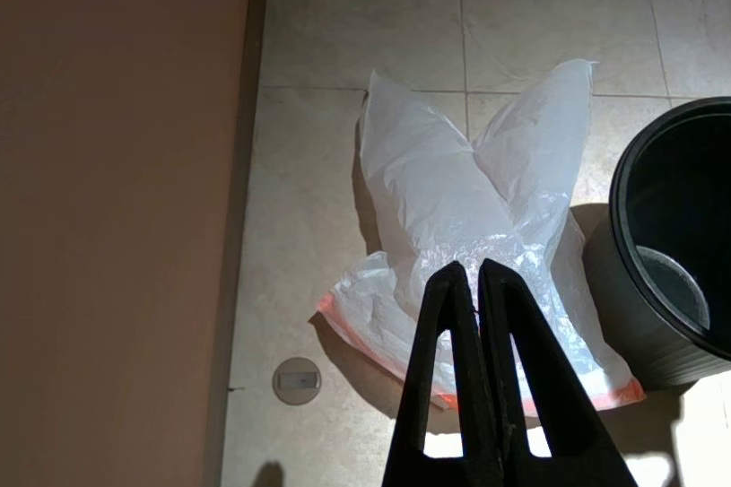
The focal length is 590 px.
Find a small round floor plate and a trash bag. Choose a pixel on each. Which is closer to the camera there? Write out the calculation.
Small round floor plate: pixel (299, 374), depth ≈ 77.1 cm
Trash bag: pixel (470, 199), depth ≈ 62.8 cm
Depths: 62.8 < 77.1
Closer to the camera: trash bag
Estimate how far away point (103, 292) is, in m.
0.434
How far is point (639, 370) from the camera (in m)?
0.633
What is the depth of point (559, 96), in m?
0.729
